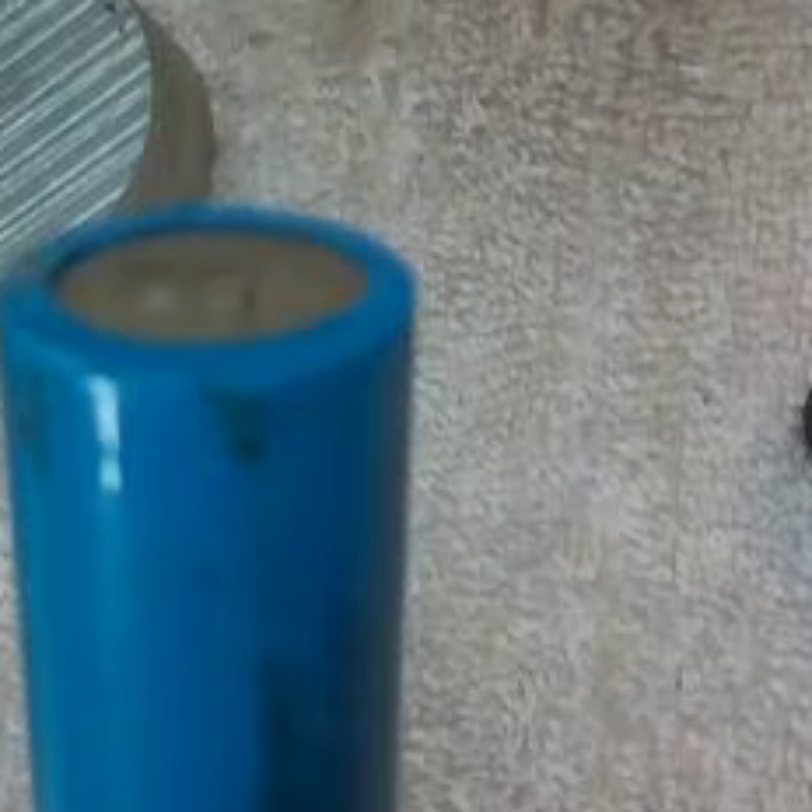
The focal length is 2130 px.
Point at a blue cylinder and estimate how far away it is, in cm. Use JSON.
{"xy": [208, 362], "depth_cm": 7.1}
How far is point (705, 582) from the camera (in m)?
0.273
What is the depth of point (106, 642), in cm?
7.7
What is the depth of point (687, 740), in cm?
27.1
